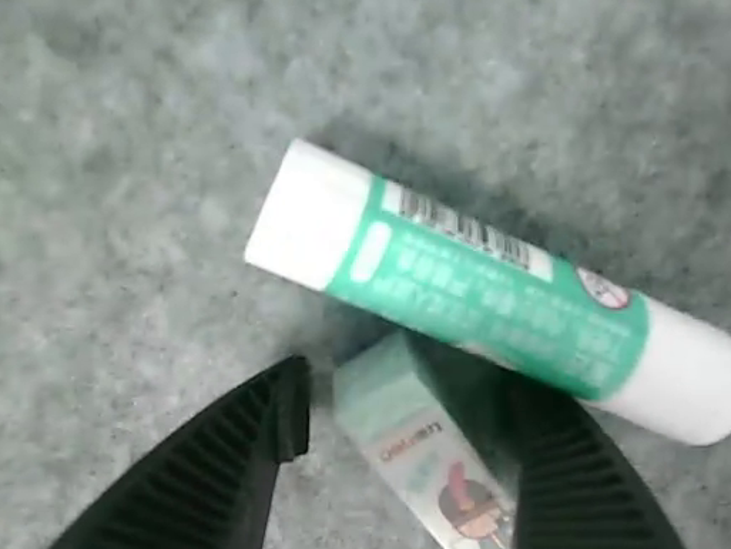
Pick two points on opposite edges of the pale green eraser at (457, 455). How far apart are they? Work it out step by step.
Real span ≈ 2.5 cm
Edges: (404, 502), (508, 412)
Span in pixels = √((508 - 404)² + (502 - 412)²) = 138 px
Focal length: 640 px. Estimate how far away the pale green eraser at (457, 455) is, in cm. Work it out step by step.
Depth = focal length · real span / span in pixels = 640 · 2.5 / 138 = 11.6 cm
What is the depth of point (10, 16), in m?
0.10
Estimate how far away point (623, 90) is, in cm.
11.0
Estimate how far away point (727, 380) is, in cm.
10.6
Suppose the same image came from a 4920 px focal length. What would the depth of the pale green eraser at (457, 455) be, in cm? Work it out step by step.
Depth = focal length · real span / span in pixels = 4920 · 2.5 / 138 = 89.1 cm
